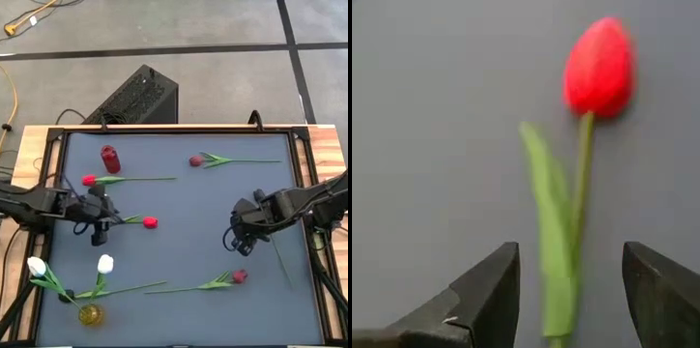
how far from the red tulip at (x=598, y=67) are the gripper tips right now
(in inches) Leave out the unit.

3.6

